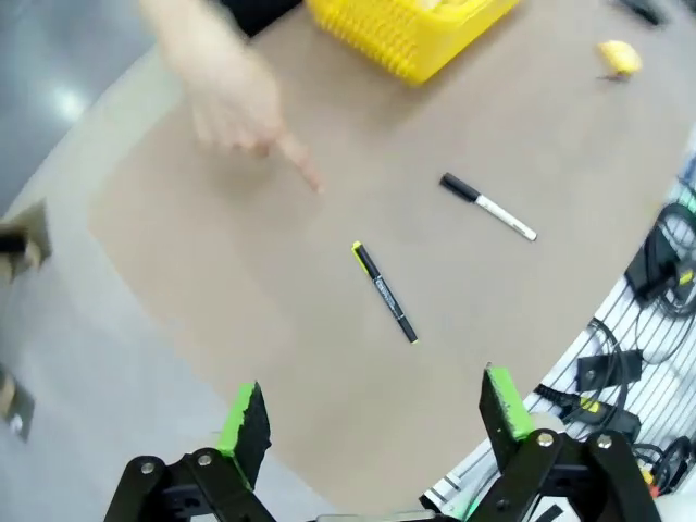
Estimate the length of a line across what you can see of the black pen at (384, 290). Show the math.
Real size ~ 13.4 cm
Endpoints: (355, 243), (417, 342)
Apparent size = sqrt((417 - 355)**2 + (342 - 243)**2) = 117 px
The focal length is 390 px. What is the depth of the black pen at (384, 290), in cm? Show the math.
Distance = focal length * real size / apparent size = 390 * 13.4 / 117 = 44.7 cm
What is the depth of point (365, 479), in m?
0.43
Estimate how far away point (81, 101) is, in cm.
144.1
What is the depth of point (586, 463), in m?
0.08
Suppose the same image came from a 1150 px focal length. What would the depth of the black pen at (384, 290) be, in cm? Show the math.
Distance = focal length * real size / apparent size = 1150 * 13.4 / 117 = 131.7 cm
